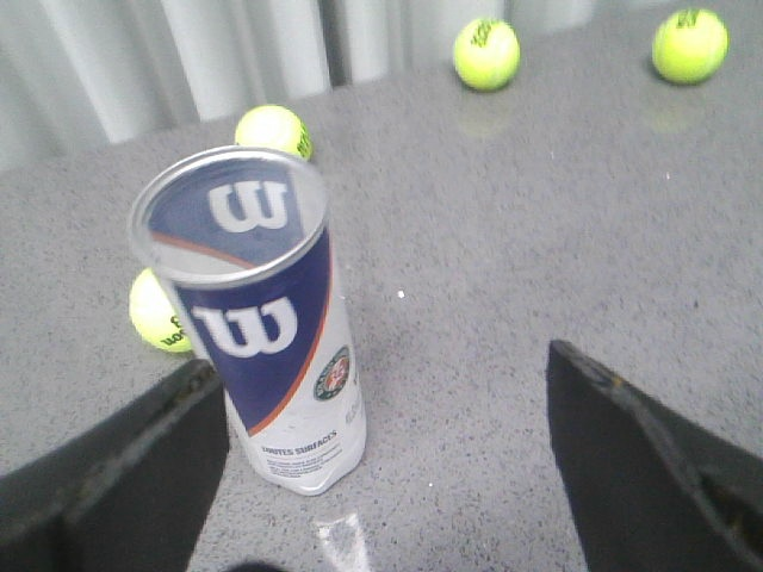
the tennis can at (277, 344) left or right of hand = Left
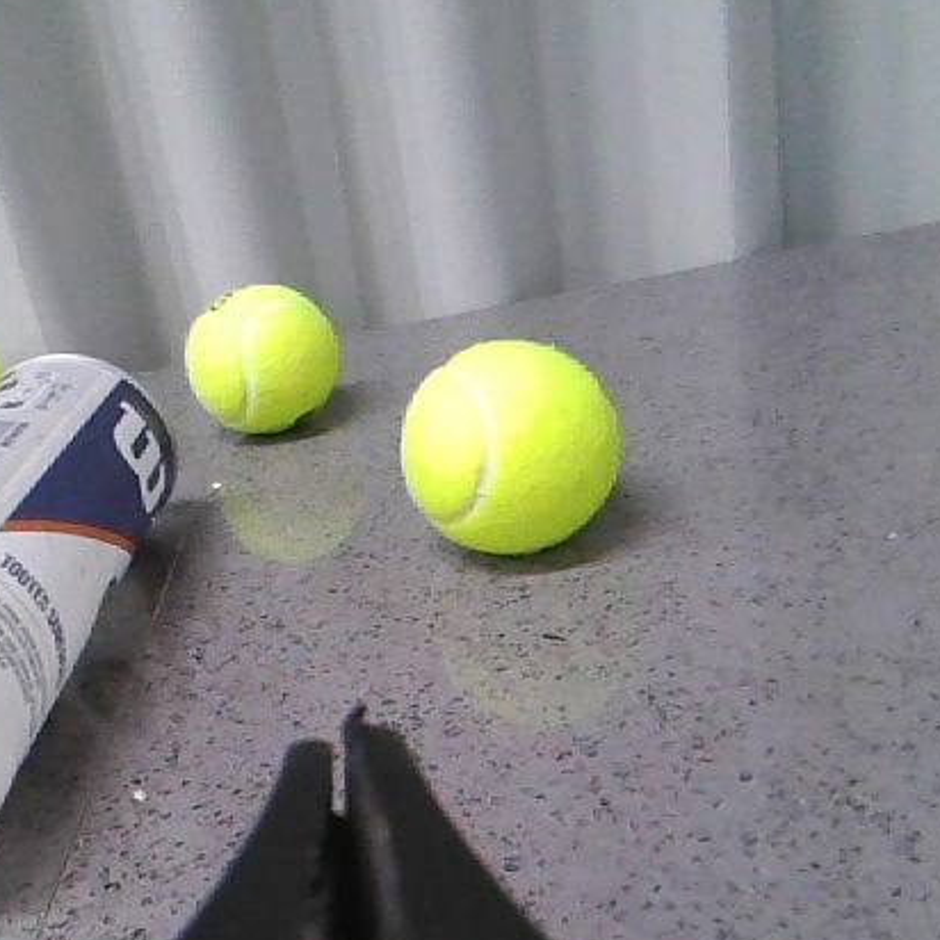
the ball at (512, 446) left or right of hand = Right
